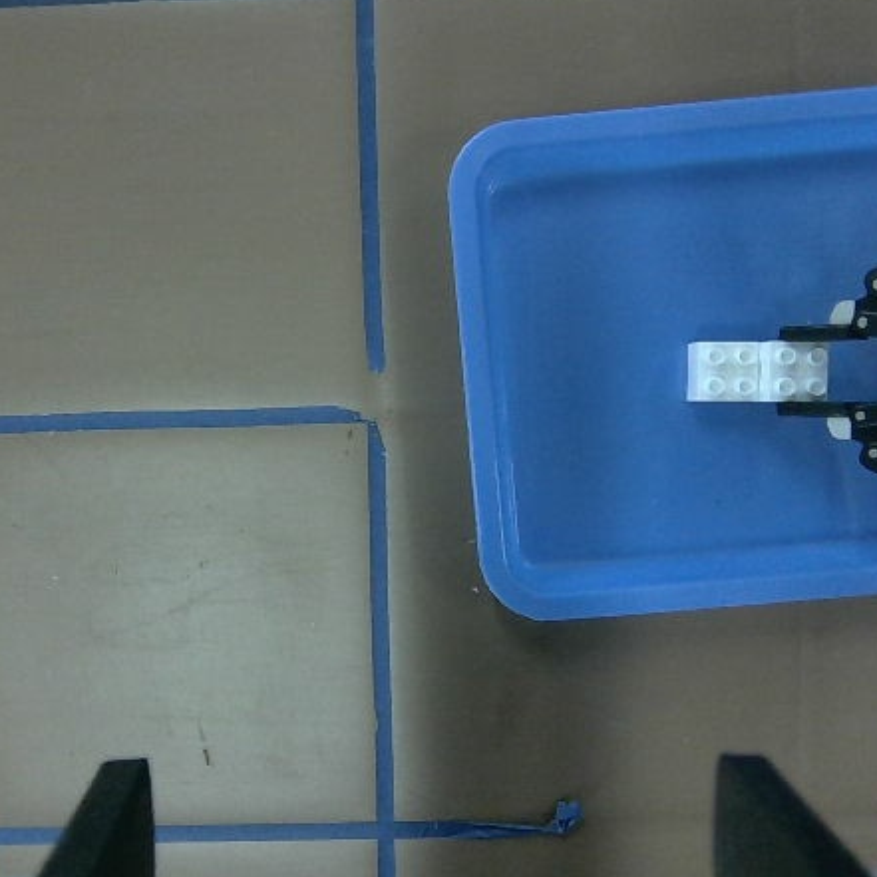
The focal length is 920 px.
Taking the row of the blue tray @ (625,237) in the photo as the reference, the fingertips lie below it.
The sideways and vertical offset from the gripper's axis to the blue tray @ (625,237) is 13.1 centimetres right and 13.0 centimetres up.
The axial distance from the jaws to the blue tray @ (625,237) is 36.8 centimetres.
